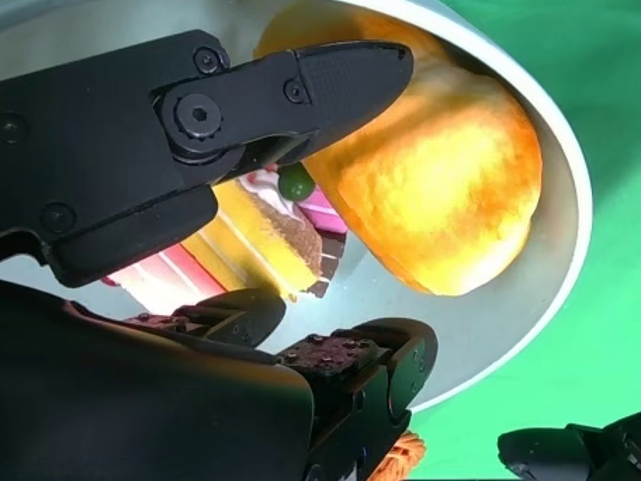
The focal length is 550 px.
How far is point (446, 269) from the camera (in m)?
0.137
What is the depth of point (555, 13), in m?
0.201
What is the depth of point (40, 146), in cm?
6.8
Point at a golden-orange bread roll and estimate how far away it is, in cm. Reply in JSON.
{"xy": [436, 183], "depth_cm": 12.8}
